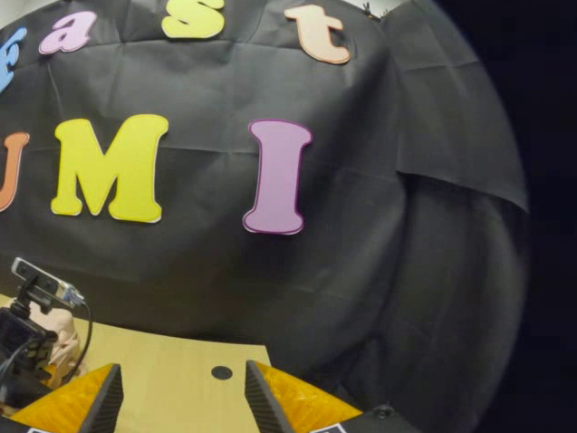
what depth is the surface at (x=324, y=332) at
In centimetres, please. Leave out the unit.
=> 90.8
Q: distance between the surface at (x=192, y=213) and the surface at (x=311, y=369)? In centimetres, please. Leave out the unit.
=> 71.2
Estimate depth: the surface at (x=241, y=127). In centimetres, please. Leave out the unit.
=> 79.0
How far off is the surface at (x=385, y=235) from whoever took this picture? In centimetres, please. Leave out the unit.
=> 94.5
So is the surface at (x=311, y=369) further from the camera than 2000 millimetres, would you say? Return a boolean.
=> False
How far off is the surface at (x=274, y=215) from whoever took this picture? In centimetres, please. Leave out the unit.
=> 81.6
